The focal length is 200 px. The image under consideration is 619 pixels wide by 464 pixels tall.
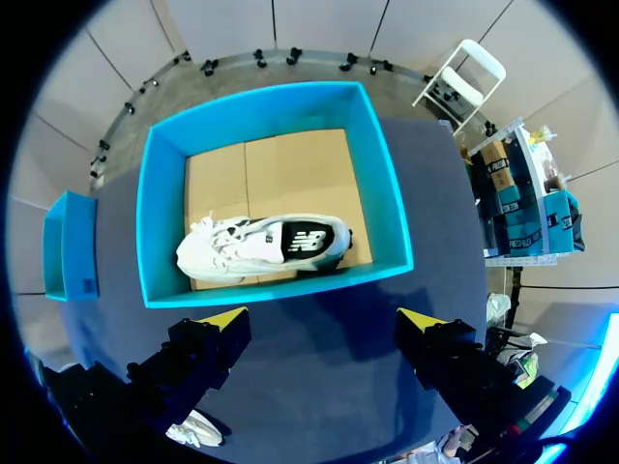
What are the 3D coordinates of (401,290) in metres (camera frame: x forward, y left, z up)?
(0.372, -0.155, -0.104)

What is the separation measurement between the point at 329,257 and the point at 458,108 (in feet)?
7.376

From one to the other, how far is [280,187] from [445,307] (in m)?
0.434

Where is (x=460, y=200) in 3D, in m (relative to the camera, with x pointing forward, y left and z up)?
(0.409, -0.335, 0.091)

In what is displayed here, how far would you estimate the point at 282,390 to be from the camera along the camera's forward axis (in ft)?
1.075

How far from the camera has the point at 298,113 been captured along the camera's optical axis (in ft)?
1.041

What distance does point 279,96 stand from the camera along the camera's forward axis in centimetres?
26.1

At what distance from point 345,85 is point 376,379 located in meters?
0.557

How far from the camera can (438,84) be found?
1407 millimetres

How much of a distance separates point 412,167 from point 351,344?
0.392 m

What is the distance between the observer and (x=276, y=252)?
0.245 metres

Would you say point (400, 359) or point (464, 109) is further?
point (464, 109)

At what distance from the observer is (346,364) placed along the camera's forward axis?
345 mm

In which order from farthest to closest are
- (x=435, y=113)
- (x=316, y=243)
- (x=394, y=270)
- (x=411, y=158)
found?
(x=435, y=113) → (x=411, y=158) → (x=316, y=243) → (x=394, y=270)

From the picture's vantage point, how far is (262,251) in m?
0.249

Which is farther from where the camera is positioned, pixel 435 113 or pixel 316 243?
pixel 435 113

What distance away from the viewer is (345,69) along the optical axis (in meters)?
1.311
